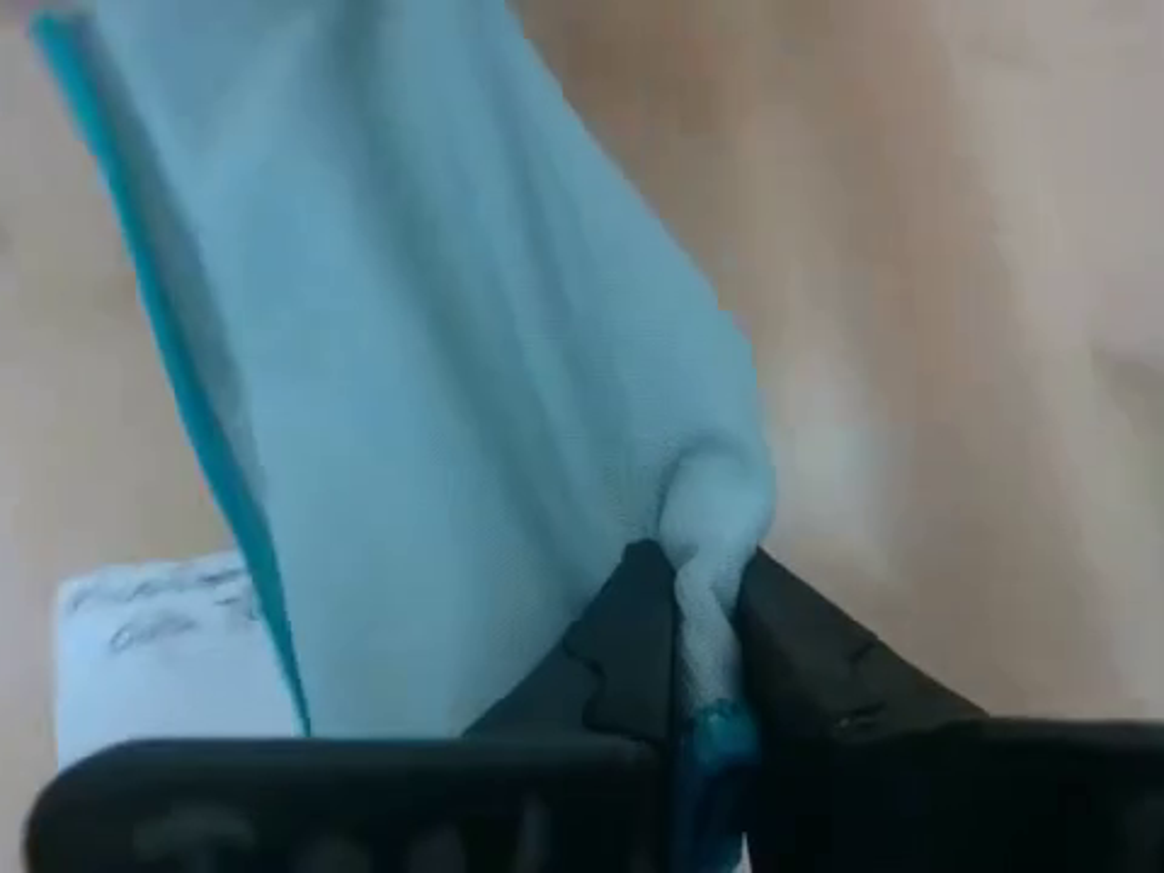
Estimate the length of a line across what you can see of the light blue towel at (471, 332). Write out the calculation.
Physical size ≈ 9.6 cm
Edges: (195, 437), (683, 253)
Size in the image = √((683 - 195)² + (437 - 253)²) = 522 px
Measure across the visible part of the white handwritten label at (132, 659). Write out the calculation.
Physical size ≈ 3.8 cm
Edges: (56, 670), (270, 642)
Size in the image = √((270 - 56)² + (670 - 642)²) = 216 px
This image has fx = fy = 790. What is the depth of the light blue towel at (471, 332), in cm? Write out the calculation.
Distance = focal length × physical size / size in the image = 790 × 9.6 / 522 = 14.5 cm
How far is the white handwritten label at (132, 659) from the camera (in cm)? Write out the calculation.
Distance = focal length × physical size / size in the image = 790 × 3.8 / 216 = 13.9 cm
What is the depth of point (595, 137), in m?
0.15
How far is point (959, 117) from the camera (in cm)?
15.6
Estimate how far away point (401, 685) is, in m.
0.14
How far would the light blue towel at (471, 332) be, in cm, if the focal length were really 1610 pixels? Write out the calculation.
Distance = focal length × physical size / size in the image = 1610 × 9.6 / 522 = 29.6 cm
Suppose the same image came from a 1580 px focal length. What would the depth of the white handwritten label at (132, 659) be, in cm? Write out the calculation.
Distance = focal length × physical size / size in the image = 1580 × 3.8 / 216 = 27.8 cm
